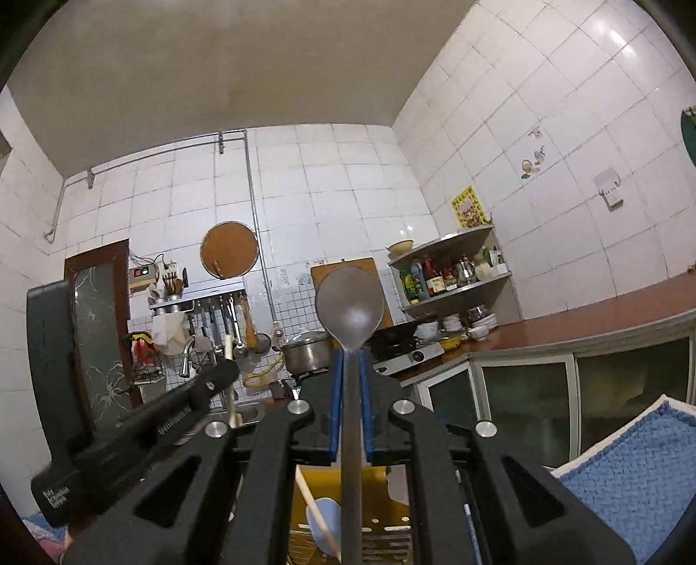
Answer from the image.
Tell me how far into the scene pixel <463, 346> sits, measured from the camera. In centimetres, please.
I'd say 131.5cm.
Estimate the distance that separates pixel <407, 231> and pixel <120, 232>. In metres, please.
Roughly 2.100m in a straight line.
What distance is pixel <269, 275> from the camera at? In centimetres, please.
155.4cm or so.
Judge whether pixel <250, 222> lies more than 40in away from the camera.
yep
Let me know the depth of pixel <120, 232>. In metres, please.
Approximately 1.305m.
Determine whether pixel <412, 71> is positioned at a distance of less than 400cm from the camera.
yep
